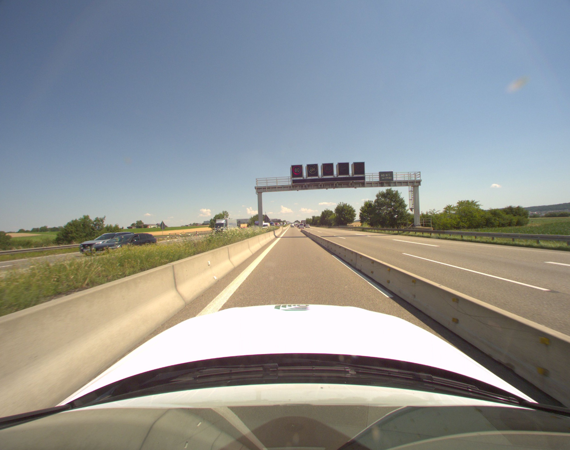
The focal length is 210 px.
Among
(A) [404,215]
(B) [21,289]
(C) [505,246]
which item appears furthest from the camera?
(A) [404,215]

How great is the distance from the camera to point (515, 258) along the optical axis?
8821mm

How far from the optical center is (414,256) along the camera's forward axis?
980 cm

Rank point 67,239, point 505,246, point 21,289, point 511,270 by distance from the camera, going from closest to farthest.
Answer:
point 21,289, point 511,270, point 505,246, point 67,239

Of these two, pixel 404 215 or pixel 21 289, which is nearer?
pixel 21 289

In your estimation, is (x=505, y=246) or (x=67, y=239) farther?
(x=67, y=239)

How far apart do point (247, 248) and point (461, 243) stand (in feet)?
48.3

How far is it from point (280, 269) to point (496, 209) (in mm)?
80319

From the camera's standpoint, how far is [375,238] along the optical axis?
73.1 feet

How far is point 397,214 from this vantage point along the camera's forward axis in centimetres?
5433

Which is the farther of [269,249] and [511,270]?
[269,249]

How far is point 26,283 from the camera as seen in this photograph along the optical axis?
2.60 metres

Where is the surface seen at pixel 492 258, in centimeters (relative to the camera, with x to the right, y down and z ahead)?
(841, 142, 879)

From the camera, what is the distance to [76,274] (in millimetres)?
3584

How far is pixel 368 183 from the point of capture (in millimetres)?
26856

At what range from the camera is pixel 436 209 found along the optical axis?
6184 centimetres

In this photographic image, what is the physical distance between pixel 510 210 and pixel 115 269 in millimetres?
103954

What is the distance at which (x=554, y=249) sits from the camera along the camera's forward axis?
35.8 ft

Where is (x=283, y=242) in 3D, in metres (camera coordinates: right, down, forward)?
(-0.47, 1.63, 18.54)

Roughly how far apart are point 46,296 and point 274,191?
24841mm

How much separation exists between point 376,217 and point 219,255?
185ft

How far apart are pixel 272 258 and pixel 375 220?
54.9 metres

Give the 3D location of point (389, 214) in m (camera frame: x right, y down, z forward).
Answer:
(25.68, -2.28, 54.43)
